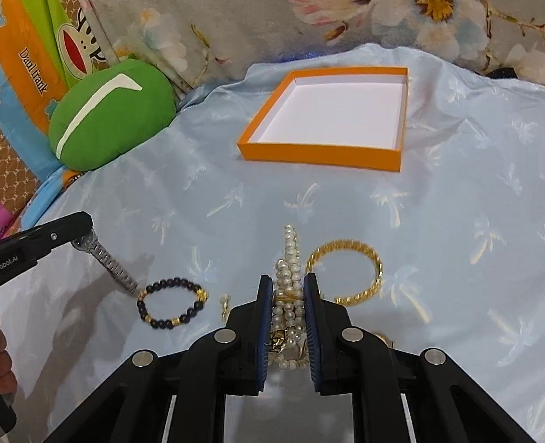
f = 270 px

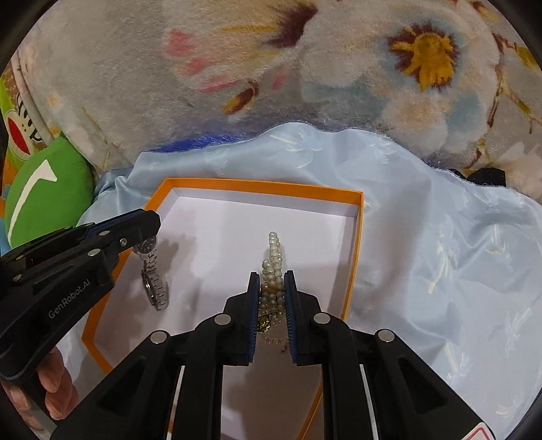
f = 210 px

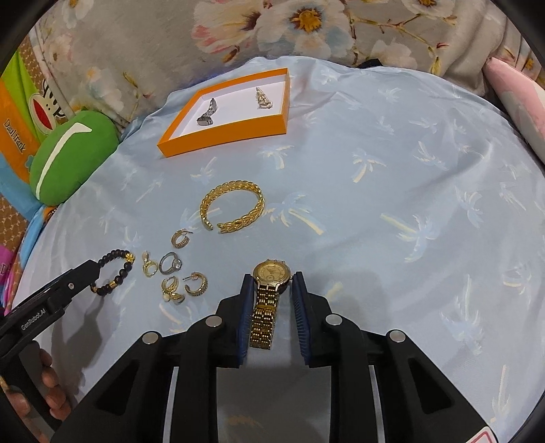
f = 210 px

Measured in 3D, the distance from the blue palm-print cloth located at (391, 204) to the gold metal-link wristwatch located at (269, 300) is 0.121 metres.
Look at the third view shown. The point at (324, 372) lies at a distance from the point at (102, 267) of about 0.236 metres.
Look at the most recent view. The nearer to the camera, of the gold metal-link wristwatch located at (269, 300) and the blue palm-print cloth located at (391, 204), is the gold metal-link wristwatch.
